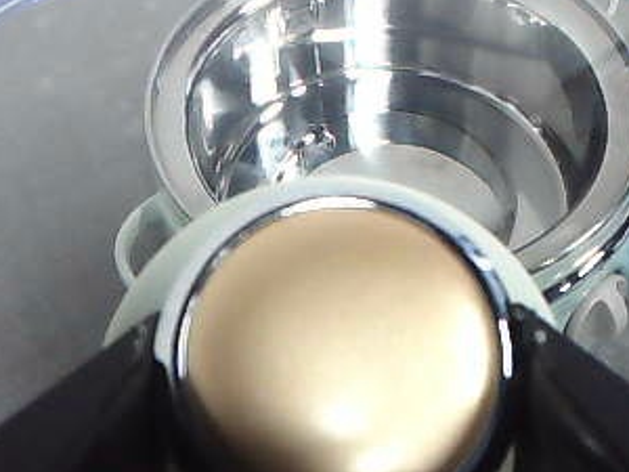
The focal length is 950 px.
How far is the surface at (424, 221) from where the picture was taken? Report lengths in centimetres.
12 centimetres
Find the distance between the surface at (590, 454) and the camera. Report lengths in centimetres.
10 centimetres
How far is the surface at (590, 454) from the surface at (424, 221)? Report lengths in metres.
0.03 metres
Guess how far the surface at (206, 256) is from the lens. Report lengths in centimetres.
12 centimetres
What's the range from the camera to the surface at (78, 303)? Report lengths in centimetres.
54 centimetres
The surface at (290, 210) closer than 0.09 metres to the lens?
nope
